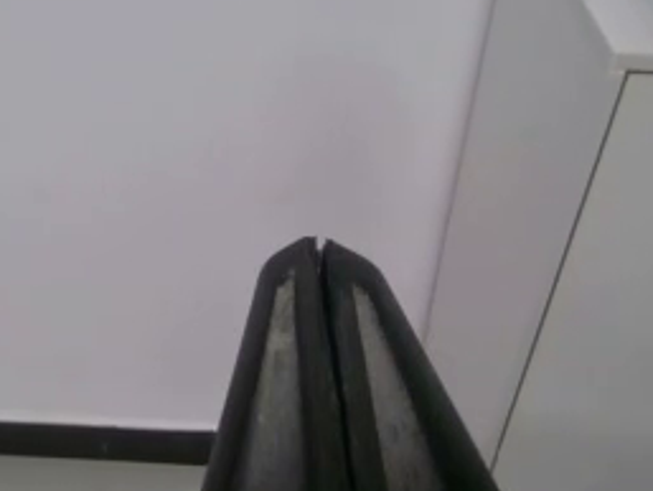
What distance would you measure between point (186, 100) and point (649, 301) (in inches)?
14.10

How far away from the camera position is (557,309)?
1.500 feet

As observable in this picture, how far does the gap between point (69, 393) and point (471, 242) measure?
1.497 feet

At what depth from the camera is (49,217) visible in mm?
694

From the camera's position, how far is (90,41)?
60.0 centimetres

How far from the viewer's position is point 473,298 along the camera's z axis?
60.7cm

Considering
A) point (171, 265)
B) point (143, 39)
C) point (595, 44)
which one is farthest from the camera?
point (171, 265)

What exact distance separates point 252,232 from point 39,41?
23.1 centimetres

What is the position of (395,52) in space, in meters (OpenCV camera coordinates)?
(0.045, -0.139, 0.615)

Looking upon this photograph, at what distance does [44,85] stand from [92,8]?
0.074 metres

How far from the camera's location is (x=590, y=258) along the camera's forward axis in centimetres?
43.4

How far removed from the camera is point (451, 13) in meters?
0.599

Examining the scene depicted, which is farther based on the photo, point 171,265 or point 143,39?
point 171,265

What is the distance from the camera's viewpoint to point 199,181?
67.7cm

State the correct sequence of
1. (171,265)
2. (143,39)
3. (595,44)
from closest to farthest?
(595,44)
(143,39)
(171,265)

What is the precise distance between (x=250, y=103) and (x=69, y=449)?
467 millimetres

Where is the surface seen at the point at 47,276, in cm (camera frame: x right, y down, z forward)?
(-25.8, 2.7, 73.2)

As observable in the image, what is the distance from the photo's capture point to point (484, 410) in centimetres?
57.1

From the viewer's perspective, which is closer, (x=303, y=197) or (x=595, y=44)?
(x=595, y=44)

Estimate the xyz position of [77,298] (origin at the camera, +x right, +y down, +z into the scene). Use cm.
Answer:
(-23.6, 4.9, 75.1)

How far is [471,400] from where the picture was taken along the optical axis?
0.602 metres

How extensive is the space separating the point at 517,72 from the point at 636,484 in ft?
0.951
